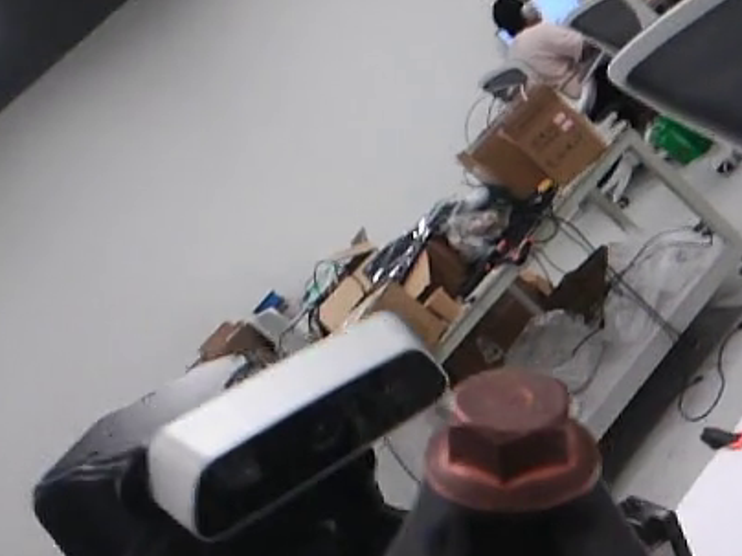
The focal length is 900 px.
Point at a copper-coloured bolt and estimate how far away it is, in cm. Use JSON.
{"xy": [513, 452], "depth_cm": 9.6}
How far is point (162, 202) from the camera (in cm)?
418.3
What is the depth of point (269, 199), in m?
4.31
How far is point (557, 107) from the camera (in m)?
2.39
